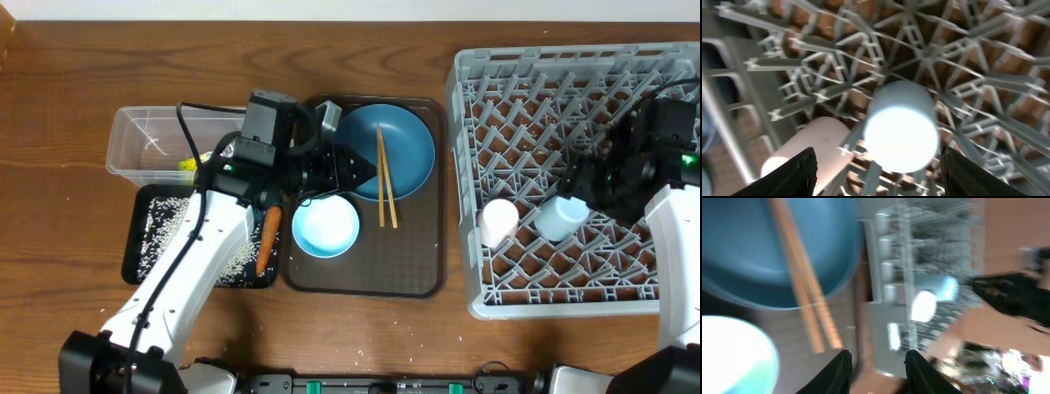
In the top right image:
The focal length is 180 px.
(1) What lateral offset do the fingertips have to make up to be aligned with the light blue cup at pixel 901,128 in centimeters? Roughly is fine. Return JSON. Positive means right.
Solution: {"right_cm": 2}
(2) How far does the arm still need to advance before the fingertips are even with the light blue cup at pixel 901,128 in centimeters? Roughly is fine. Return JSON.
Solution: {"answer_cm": 4}
